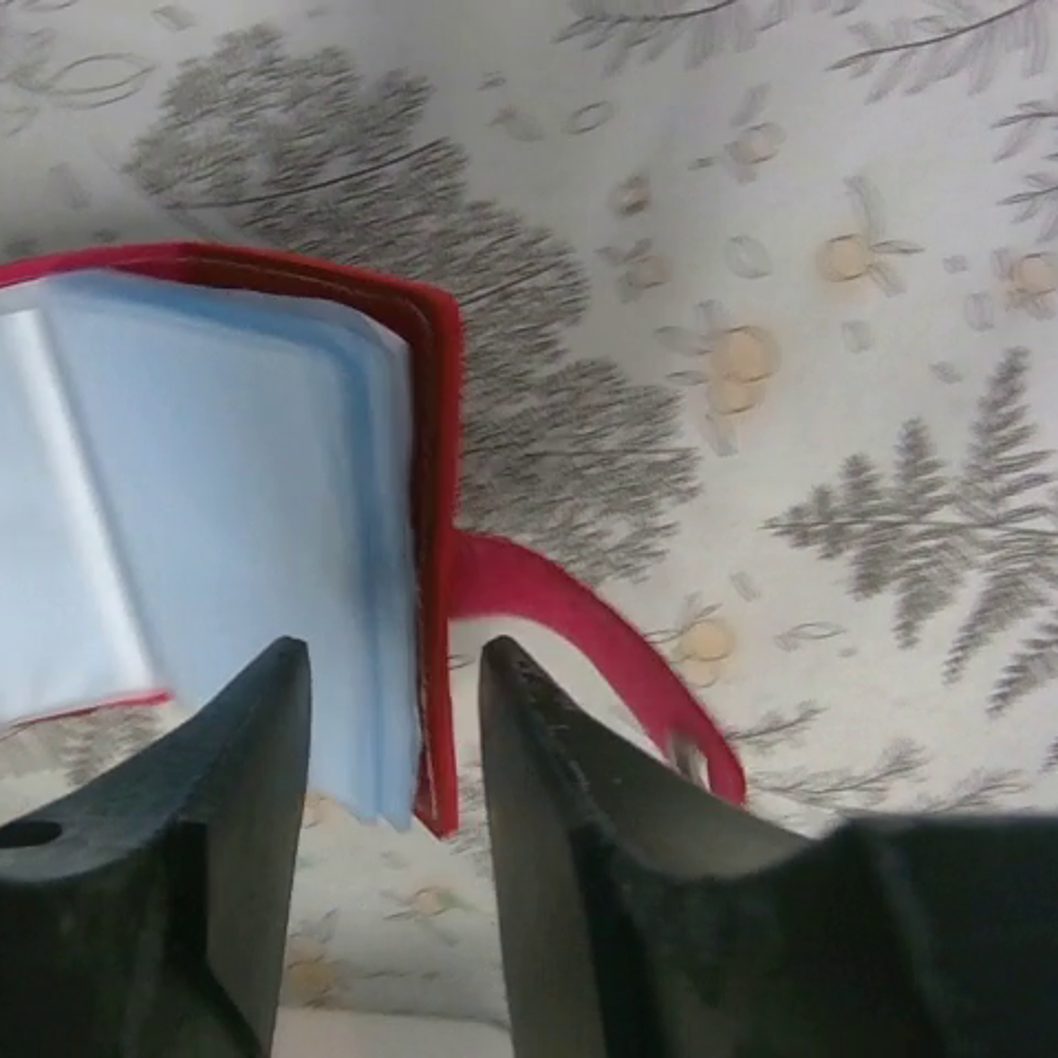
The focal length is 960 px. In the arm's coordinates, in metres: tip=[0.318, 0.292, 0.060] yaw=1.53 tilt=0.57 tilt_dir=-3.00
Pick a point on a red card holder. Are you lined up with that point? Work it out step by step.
Red card holder: pixel (481, 574)
Spot straight below the gripper: (397, 638)
Error right in the picture ~ 0.012 m
Error up in the picture ~ -0.003 m
Picture right, in the arm's axes = (cos(yaw), sin(yaw)) = (cos(1.53), sin(1.53)) = (0.041, 0.999)
Picture up, in the arm's axes = (-sin(yaw), cos(yaw)) = (-0.999, 0.041)
Move = error right * picture right + error up * picture up = 0.012 * (0.041, 0.999) + (-0.003) * (-0.999, 0.041) = (0.003, 0.012) m
New position = tip + move = (0.318, 0.292) + (0.003, 0.012) = (0.321, 0.304) m
Length of the move = sqrt(0.003**2 + 0.012**2) = 0.012 m
Lined up (within 0.02 m)? 0.012 < 0.02, so yes
